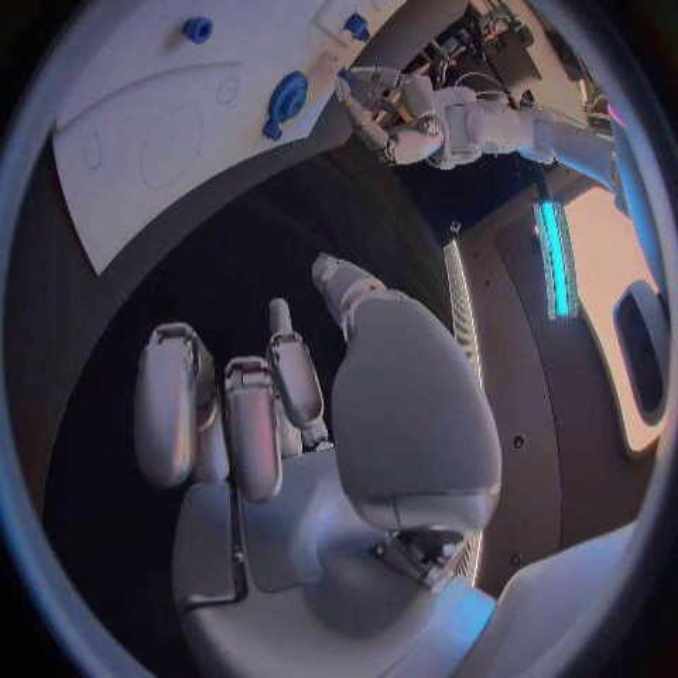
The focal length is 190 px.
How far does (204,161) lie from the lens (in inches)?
5.36

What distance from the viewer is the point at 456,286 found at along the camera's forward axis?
84.43 inches

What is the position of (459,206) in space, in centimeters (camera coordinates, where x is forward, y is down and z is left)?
(213.3, -150.0, -177.2)

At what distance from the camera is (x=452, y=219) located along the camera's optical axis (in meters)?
2.28

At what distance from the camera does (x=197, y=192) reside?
16.9cm

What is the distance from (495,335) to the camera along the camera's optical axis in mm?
1480

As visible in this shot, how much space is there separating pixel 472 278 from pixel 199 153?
262.1cm

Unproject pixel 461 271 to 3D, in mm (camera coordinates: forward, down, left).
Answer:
(2156, -707, -1671)

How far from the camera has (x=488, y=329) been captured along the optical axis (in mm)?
1569

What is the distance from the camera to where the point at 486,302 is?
1.68 metres

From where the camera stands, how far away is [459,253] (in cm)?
228.2

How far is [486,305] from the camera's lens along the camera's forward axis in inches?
65.85

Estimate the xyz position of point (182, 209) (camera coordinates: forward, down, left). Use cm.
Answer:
(16.2, -12.2, 18.0)
